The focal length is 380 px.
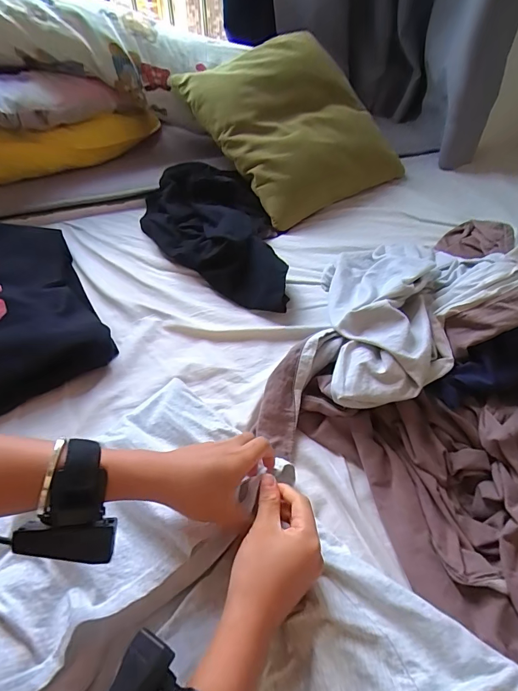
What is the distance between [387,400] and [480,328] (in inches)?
6.33

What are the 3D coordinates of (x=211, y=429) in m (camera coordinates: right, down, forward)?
(-0.054, 0.096, 0.432)

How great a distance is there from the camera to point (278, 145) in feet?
2.477

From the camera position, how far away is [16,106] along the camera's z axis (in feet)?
2.277

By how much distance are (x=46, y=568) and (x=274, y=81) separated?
0.934 metres

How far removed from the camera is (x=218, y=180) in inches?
30.46

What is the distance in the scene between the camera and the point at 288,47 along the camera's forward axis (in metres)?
0.837

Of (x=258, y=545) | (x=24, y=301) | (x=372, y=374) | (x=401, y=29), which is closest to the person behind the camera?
(x=258, y=545)

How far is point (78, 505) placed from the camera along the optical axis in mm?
266

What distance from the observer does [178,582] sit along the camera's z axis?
335 mm

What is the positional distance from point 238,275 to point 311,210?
29.2cm

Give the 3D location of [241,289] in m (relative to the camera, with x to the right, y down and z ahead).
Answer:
(-0.028, -0.090, 0.606)

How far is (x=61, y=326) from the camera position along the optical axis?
50.8cm

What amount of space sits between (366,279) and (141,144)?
73.4 centimetres

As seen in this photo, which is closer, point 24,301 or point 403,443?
point 403,443

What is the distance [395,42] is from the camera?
104.0 cm

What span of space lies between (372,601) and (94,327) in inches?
17.75

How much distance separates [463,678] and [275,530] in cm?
17.4

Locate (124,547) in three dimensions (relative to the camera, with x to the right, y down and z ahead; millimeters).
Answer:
(-127, 190, 355)

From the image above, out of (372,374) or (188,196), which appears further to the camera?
(188,196)

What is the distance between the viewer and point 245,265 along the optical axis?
60.2 centimetres

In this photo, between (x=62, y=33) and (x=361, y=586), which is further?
(x=62, y=33)

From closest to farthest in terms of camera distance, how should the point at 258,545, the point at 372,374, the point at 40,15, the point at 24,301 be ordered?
the point at 258,545
the point at 372,374
the point at 24,301
the point at 40,15
